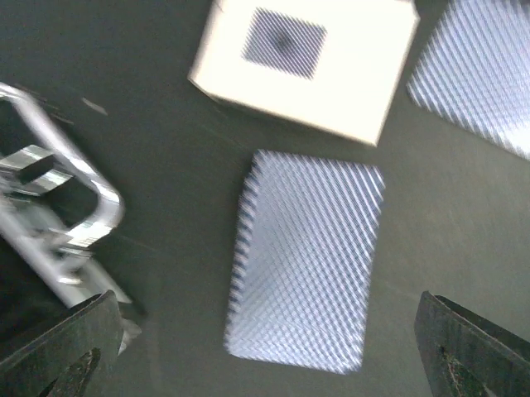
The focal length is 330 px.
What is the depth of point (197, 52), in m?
0.178
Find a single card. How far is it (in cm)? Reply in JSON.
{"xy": [480, 83], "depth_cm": 16.8}
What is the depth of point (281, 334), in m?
0.185
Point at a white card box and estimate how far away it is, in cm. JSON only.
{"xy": [306, 62], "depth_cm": 15.5}
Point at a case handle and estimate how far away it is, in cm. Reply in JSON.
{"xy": [62, 208], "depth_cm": 18.8}
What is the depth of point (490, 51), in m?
0.167
